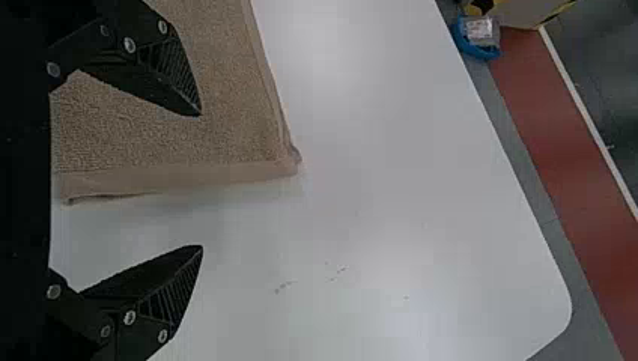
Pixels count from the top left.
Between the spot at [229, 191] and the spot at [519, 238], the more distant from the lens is the spot at [519, 238].
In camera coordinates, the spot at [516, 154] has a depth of 1.881 meters.
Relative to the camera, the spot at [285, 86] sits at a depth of 0.298 meters.
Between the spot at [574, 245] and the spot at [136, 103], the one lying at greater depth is the spot at [574, 245].
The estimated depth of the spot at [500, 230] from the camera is 0.354 meters.
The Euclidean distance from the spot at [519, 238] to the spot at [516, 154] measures 1.777 meters.
